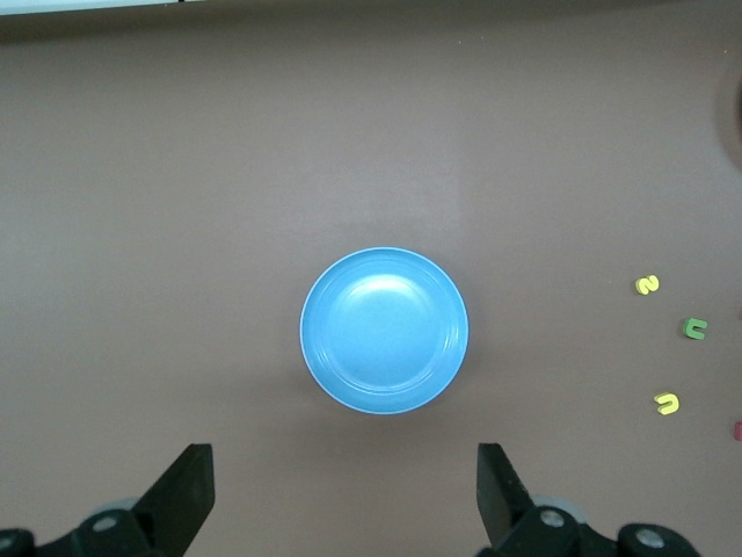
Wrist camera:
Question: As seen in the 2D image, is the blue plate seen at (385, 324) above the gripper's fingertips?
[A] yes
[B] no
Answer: A

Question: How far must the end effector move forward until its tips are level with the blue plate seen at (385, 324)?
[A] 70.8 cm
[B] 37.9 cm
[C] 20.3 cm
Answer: B

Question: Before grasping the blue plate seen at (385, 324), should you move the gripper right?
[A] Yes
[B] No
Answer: A

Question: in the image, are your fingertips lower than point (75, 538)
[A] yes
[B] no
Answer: B

